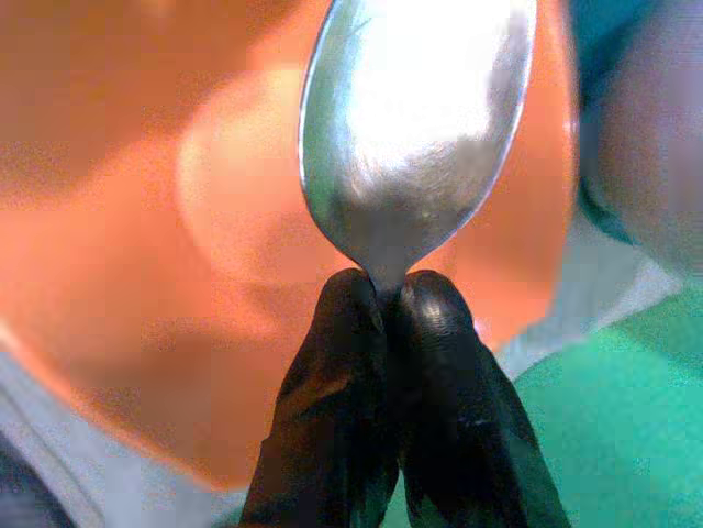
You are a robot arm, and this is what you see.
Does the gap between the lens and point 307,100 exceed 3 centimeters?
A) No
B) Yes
B)
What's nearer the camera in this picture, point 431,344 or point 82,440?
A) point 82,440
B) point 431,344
B)
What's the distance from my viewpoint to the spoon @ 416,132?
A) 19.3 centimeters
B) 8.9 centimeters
B)
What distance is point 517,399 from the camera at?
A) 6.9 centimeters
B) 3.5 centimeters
A)
